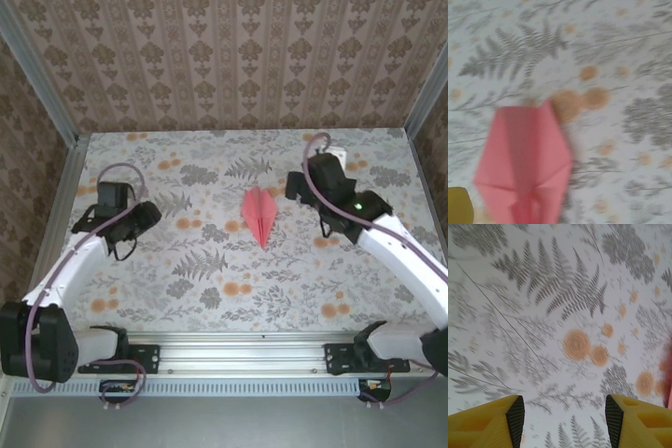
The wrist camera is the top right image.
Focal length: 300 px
(1) Which object, the paper plane near (526, 171) or the spot at (550, 71), has more distance to the camera? Tell me briefly.
Solution: the spot at (550, 71)
(2) the depth at the spot at (584, 139)? Round it. Tell me briefly.
Solution: Somewhere near 37 centimeters.
(3) Is the spot at (501, 18) further away from the camera than the spot at (630, 115)?
Solution: Yes
(4) Relative to the camera, is the spot at (523, 157) nearer than the spot at (468, 120)?
Solution: Yes
(5) How distant is the spot at (540, 164) from the spot at (468, 120)? Round it. Tell me briefly.
Solution: Roughly 12 centimeters.
(6) The paper plane near (526, 171) to the spot at (584, 139), how far? Round it. Tell me briefly.
Solution: 7 centimeters or so.
